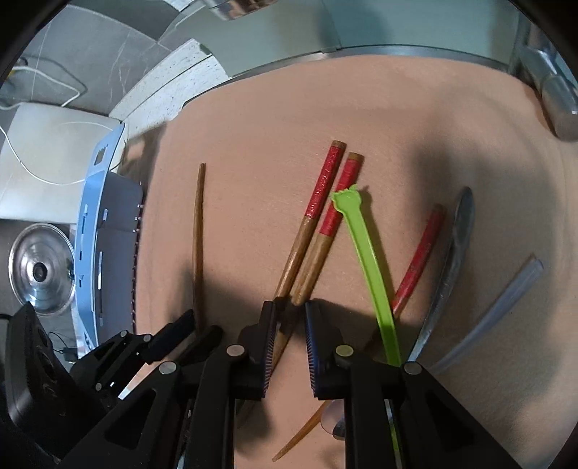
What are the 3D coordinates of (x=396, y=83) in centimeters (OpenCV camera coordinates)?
(6.6, -10.3, 9.8)

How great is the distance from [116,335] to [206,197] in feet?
0.46

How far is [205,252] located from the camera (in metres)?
0.17

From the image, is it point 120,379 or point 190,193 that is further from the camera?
point 190,193

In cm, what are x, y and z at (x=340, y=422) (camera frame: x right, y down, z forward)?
(3.1, 10.4, 10.1)

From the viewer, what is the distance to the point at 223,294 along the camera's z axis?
6.09 inches

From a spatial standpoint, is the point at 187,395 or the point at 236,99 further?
the point at 236,99

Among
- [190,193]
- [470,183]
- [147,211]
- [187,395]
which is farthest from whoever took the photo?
[147,211]

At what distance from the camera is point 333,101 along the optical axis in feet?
0.39

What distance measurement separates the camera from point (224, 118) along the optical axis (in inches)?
6.46

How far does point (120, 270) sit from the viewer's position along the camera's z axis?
0.772 feet

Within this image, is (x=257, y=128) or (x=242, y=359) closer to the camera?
(x=242, y=359)

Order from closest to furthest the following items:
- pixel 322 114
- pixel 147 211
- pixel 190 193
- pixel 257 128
pixel 322 114
pixel 257 128
pixel 190 193
pixel 147 211

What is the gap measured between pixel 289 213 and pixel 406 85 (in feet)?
0.37

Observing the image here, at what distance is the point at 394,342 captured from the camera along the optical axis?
0.09 m

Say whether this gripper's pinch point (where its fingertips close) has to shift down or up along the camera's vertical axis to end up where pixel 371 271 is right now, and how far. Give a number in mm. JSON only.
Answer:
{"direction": "up", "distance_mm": 26}

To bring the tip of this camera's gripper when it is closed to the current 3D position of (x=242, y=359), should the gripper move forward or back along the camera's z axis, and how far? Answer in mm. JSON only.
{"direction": "back", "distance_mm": 55}

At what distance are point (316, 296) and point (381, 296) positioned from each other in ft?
0.12

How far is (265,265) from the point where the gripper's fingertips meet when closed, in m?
0.03

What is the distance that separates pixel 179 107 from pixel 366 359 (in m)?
0.36

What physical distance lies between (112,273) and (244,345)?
25.1cm

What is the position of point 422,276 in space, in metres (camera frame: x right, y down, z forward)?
(0.066, 0.014, 0.096)

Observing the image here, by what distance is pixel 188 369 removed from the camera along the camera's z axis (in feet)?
0.23

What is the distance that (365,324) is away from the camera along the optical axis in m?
0.11

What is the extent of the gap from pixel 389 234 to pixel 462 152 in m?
0.06

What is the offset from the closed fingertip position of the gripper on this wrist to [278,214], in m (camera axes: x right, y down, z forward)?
(-0.008, -0.058, 0.005)

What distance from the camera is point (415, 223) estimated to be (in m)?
0.10
